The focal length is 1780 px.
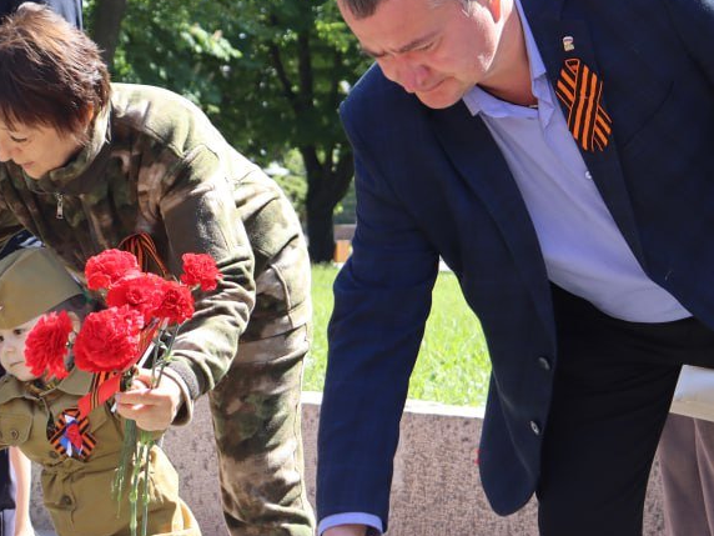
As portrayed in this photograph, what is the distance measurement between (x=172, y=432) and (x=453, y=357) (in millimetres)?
2164

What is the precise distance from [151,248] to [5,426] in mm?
639

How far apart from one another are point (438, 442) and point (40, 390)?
6.98 ft

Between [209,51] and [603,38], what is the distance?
2502 centimetres

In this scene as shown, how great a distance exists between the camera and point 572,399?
335 centimetres

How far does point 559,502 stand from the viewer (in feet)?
10.9

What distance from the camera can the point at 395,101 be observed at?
3.17 metres

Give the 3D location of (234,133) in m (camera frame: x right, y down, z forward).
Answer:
(-2.24, -2.45, 32.39)

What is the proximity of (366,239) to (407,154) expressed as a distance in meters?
0.17

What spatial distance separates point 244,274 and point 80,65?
543mm

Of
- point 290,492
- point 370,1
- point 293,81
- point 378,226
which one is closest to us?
point 370,1

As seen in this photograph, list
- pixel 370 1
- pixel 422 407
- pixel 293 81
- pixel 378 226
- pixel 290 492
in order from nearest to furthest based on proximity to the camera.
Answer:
1. pixel 370 1
2. pixel 378 226
3. pixel 290 492
4. pixel 422 407
5. pixel 293 81

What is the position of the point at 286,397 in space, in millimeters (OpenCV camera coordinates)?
(-165, 303, 4157)

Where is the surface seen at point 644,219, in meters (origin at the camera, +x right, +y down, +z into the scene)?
(0.50, -0.08, 3.11)

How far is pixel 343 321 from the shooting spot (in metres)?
3.15

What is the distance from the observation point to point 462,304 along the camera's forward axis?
13.6m

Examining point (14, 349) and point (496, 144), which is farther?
point (14, 349)

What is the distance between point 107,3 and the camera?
2041 cm

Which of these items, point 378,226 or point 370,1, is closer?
point 370,1

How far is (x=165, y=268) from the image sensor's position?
12.8 ft

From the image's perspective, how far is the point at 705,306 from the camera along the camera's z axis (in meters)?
3.12

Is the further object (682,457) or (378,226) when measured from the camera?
(682,457)

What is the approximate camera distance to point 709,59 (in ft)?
9.91
